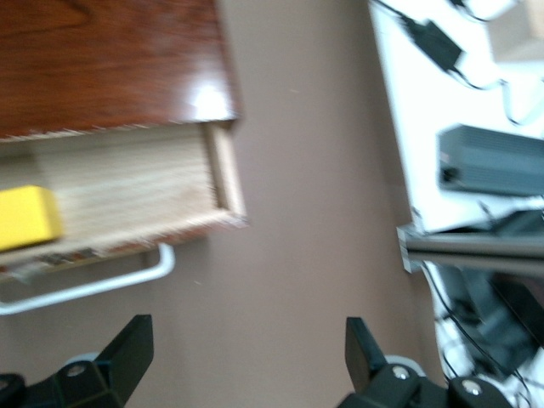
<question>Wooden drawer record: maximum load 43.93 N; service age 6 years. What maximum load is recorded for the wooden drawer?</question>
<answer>The recorded maximum load of the wooden drawer is 43.93 N.</answer>
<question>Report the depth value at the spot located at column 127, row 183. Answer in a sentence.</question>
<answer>The spot located at column 127, row 183 sits about 362 mm away.</answer>
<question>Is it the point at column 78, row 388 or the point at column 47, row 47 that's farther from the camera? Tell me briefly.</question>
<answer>The point at column 47, row 47 is farther.</answer>
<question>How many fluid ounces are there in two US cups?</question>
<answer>There are 16 US fluid ounces in two US cups.</answer>
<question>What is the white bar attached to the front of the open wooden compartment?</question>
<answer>A drawer handle</answer>
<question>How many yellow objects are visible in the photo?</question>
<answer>There is one yellow object visible.</answer>
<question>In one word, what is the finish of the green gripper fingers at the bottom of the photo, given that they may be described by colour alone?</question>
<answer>Black, not green</answer>
